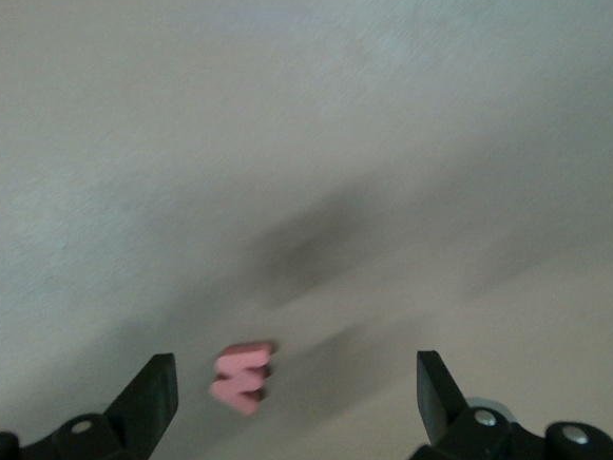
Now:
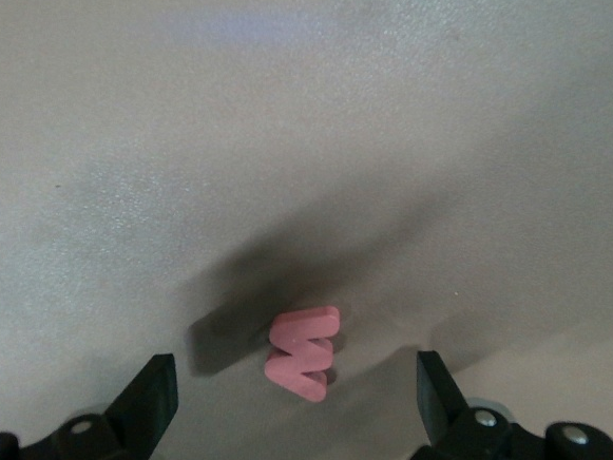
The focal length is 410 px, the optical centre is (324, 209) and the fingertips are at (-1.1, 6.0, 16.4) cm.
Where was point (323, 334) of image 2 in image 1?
[255, 365]
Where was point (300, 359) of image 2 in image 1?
[237, 382]
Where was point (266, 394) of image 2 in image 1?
[209, 408]
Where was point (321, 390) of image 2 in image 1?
[252, 405]
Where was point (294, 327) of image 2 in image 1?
[235, 359]
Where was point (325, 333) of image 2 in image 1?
[257, 364]
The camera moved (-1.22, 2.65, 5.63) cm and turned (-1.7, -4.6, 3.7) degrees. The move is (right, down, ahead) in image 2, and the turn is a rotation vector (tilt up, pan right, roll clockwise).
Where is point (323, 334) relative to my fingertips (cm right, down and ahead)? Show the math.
Match in image 1: (255, 365)
Lens distortion: small
With the camera's turn undone = (255, 365) rotated by (1.7, 4.6, -3.7) degrees = (299, 353)
Parallax in x = 299 - 323 = -24 px
Pixels from centre = 299 - 324 = -25 px
Depth = (focal length * move right - pixels from centre * move ahead) / parallax = (410 * (-1.22) - (-25) * 5.63) / (-24) = (-500.2 - (-140.75)) / (-24) = -359.45 / (-24) = 15.0 cm
Right of the camera = (x - centre x) * depth / focal length = (323 - 324) * 15.0 / 410 = 0.0 cm
Down from the camera = (y - centre y) * depth / focal length = (334 - 209) * 15.0 / 410 = 4.6 cm
From the fingertips = (right, down, depth) - fingertips = (0.0, 4.6, 15.0) - (-1.1, 6.0, 16.4) = (1.1, -1.4, -1.4) cm
Between the fingers? maybe
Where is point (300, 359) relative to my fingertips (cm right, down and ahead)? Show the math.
Match in image 1: (237, 382)
Lens distortion: small
With the camera's turn undone = (237, 382) rotated by (1.7, 4.6, -3.7) degrees = (282, 370)
Parallax in x = 282 - 300 = -18 px
Pixels from centre = 282 - 324 = -42 px
Depth = (focal length * move right - pixels from centre * move ahead) / parallax = (410 * (-1.22) - (-42) * 5.63) / (-18) = (-500.2 - (-236.46)) / (-18) = -263.74 / (-18) = 14.7 cm
Right of the camera = (x - centre x) * depth / focal length = (300 - 324) * 14.7 / 410 = -0.9 cm
Down from the camera = (y - centre y) * depth / focal length = (359 - 209) * 14.7 / 410 = 5.4 cm
From the fingertips = (right, down, depth) - fingertips = (-0.9, 5.4, 14.7) - (-1.1, 6.0, 16.4) = (0.2, -0.6, -1.7) cm
Between the fingers? yes
